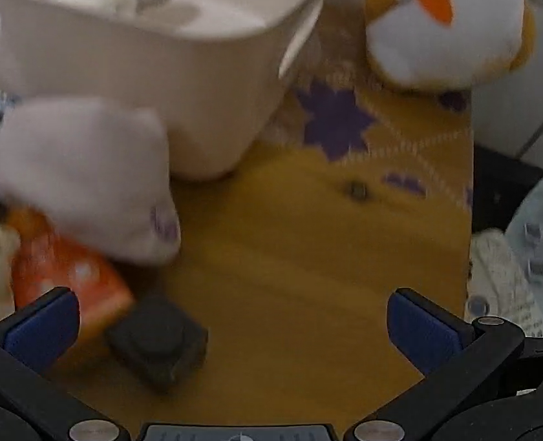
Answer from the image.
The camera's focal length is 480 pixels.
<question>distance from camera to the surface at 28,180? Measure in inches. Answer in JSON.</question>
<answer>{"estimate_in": 7.5}</answer>
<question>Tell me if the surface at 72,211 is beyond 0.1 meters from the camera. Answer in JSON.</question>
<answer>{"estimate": true}</answer>
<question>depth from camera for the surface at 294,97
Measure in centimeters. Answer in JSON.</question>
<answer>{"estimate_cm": 35.3}</answer>
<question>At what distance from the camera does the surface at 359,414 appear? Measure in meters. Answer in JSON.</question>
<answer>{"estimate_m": 0.236}</answer>
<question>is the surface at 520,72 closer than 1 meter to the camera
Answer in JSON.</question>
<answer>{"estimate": true}</answer>
